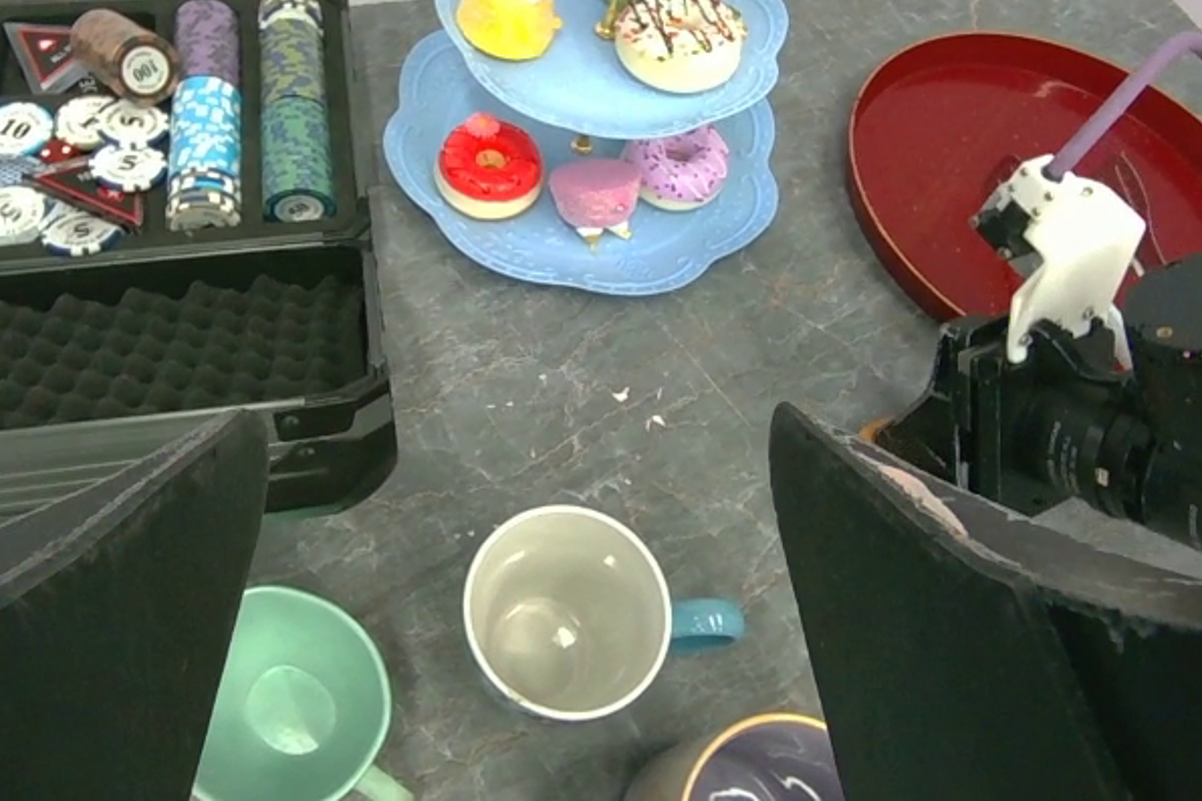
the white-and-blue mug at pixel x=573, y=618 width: 8 centimetres.
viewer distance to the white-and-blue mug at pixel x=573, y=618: 43 centimetres.
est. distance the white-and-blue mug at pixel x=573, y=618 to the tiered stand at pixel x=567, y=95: 27 centimetres.
